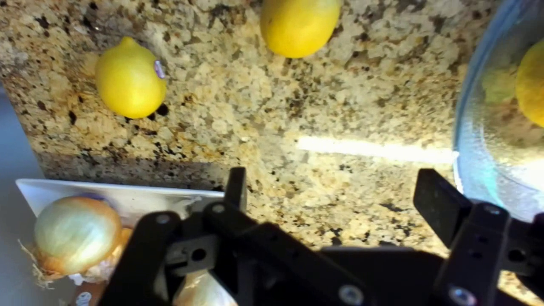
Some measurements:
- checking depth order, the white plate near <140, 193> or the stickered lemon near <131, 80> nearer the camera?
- The stickered lemon
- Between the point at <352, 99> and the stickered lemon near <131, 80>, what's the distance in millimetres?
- 194 millimetres
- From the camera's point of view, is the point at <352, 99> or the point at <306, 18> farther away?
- The point at <352, 99>
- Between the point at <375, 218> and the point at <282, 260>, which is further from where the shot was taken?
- The point at <375, 218>
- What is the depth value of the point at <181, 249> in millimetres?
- 110 millimetres
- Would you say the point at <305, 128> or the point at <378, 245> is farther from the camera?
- The point at <378, 245>
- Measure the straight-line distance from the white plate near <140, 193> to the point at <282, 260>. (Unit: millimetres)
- 334 millimetres
